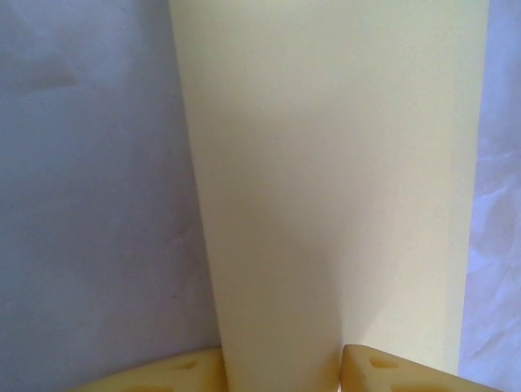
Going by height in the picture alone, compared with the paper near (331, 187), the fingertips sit lower.
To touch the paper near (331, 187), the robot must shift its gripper 1.2 cm to the right, 4.0 cm up and 1.8 cm forward.
